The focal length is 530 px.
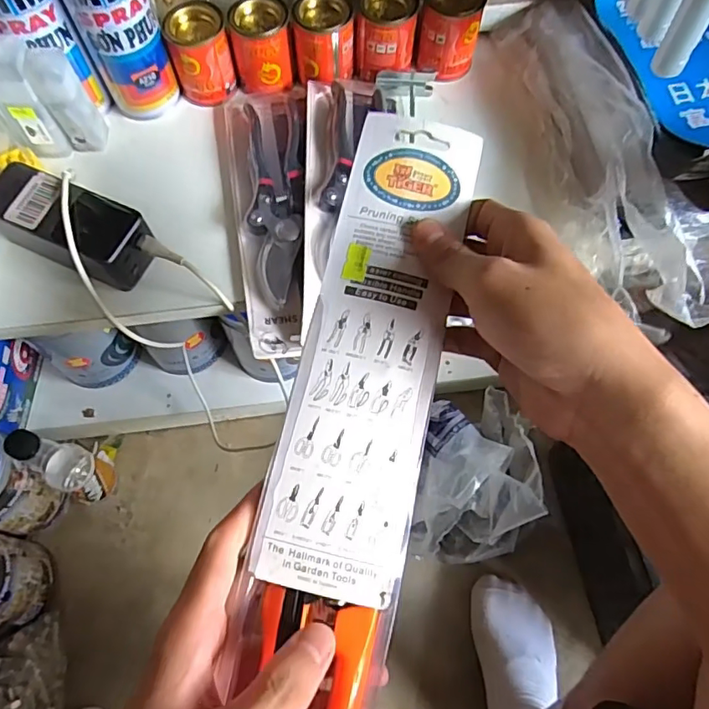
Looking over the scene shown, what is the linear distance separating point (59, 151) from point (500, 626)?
2.254 ft

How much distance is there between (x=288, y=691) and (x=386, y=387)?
0.135 meters

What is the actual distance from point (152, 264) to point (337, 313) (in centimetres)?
25.5

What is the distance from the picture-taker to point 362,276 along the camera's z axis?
0.907 ft

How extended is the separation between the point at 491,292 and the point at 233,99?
0.413 metres

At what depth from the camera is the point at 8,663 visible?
22.42 inches

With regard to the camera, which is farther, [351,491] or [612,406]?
[351,491]

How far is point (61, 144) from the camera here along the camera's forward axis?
0.484 m

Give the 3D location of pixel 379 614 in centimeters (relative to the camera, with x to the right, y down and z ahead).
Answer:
(1.1, 12.0, 24.2)

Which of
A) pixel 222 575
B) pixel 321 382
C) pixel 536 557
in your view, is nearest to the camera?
pixel 222 575

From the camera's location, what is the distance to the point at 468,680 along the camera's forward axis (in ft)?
2.033

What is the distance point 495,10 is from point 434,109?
0.126 m

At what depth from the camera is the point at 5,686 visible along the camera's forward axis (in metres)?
0.544

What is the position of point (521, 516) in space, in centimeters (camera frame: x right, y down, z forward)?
(17.9, 17.5, 57.1)

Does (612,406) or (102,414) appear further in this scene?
(102,414)

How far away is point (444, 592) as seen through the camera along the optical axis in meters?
0.665

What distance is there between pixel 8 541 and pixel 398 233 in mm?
637

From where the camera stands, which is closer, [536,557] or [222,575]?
[222,575]

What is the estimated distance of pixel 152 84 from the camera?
48.5 cm

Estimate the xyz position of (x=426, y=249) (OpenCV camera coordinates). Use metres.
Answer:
(0.036, -0.053, 0.272)

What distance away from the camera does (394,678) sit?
2.060 feet

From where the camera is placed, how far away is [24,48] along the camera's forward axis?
423mm

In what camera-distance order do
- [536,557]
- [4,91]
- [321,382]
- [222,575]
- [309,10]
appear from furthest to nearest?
[536,557] → [309,10] → [4,91] → [321,382] → [222,575]
